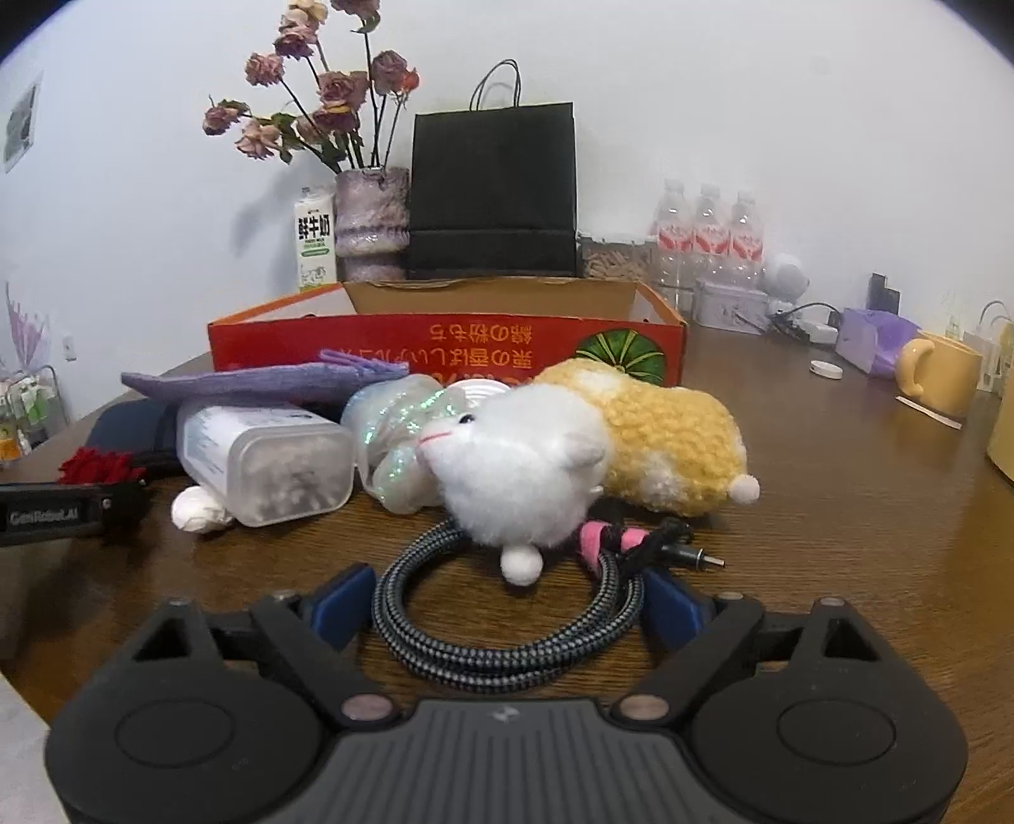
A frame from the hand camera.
- the plush alpaca at <519, 468> grasp width (millimetres): 63
- camera range to the plush alpaca at <519, 468> (millimetres): 141
- the red cardboard box at <505, 330> distance from viewpoint (millimetres): 263
